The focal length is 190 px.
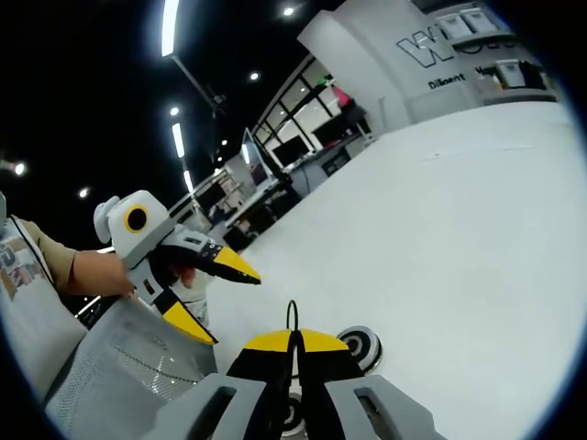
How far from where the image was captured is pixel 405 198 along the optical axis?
28.9cm

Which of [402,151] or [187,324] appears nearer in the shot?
[187,324]

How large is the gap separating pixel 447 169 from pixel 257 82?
3.362 metres

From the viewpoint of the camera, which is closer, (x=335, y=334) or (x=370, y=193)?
(x=335, y=334)

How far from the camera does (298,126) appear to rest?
3.385 meters

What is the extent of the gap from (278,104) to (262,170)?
11.468 ft

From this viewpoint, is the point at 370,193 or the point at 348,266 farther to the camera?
the point at 370,193

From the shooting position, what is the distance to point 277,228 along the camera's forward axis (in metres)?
0.593

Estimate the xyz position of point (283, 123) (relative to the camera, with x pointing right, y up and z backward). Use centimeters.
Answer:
(-24.8, 226.7, -357.4)

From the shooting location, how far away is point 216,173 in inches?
154.06

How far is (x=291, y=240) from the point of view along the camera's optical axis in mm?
441

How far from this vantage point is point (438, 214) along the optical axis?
0.207 metres

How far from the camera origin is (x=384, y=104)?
154.8 centimetres

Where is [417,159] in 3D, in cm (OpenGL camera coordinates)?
(29.9, 17.7, -38.3)

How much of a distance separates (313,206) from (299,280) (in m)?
0.314

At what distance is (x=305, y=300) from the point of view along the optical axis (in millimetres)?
241

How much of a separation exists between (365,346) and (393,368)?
0.031 meters
